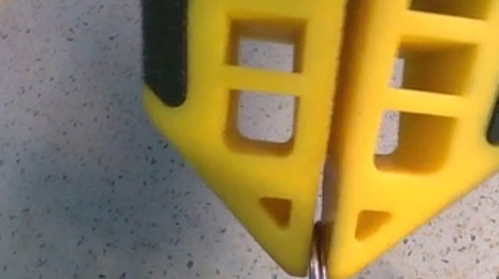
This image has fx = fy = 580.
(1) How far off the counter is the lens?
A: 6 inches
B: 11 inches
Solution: B: 11 inches
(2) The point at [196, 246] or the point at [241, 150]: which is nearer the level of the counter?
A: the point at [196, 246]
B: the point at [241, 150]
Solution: A: the point at [196, 246]
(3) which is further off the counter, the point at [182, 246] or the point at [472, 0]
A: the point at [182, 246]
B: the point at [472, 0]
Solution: B: the point at [472, 0]
